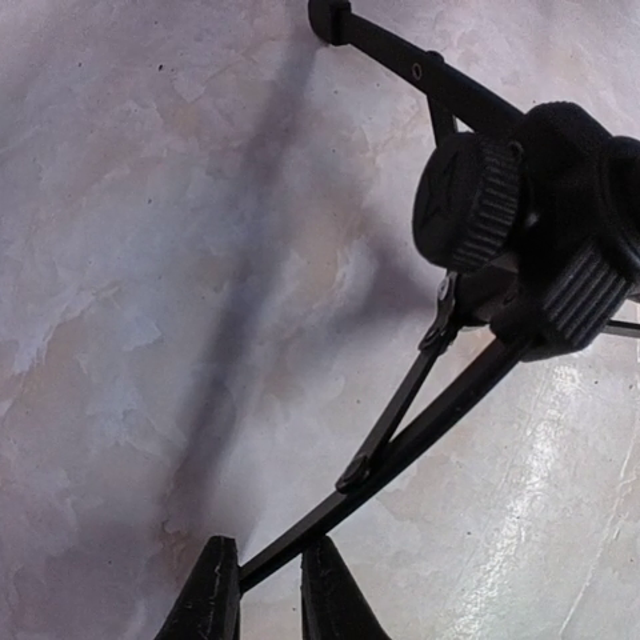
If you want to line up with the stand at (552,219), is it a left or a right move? Right, no doubt.
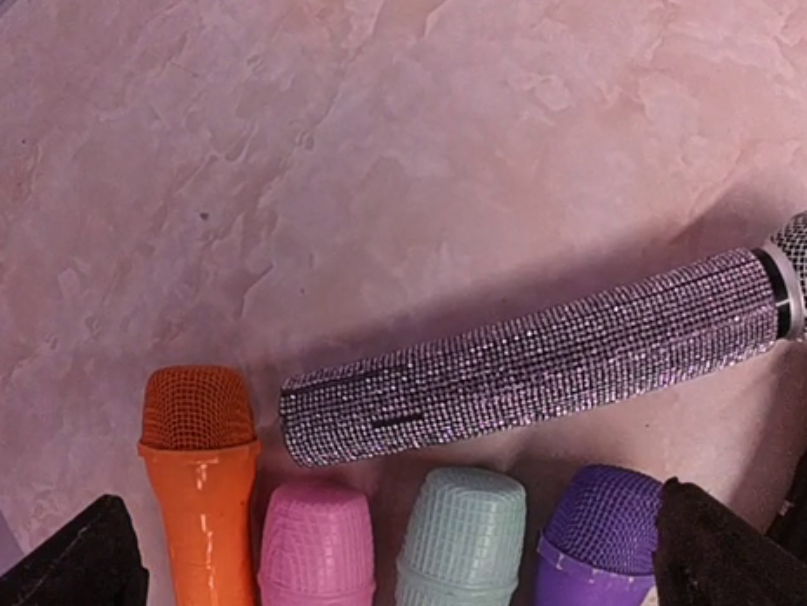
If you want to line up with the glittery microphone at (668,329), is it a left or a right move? Right, no doubt.
